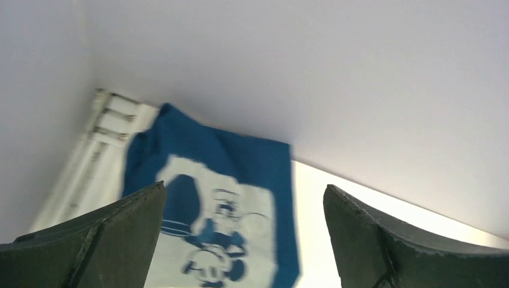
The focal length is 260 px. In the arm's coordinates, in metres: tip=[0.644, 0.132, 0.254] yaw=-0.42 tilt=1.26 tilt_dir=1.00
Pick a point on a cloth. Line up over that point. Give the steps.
Cloth: pixel (227, 246)
Spot straight below the gripper: (182, 220)
Offset right in the picture ≈ 0.057 m
Offset up in the picture ≈ -0.028 m
Picture right, in the arm's axes = (cos(yaw), sin(yaw)) = (cos(-0.42), sin(-0.42)) = (0.913, -0.408)
Picture up, in the arm's axes = (-sin(yaw), cos(yaw)) = (0.408, 0.913)
Move = offset right × picture right + offset up × picture up = 0.057 × (0.913, -0.408) + (-0.028) × (0.408, 0.913) = (0.041, -0.049) m
Target = tip + move = (0.644, 0.132) + (0.041, -0.049) = (0.685, 0.083) m
Distance to move = √(0.041² + (-0.049)²) = 0.064 m
Lined up before the move (within 0.02 m)? 0.064 ≥ 0.02, so no
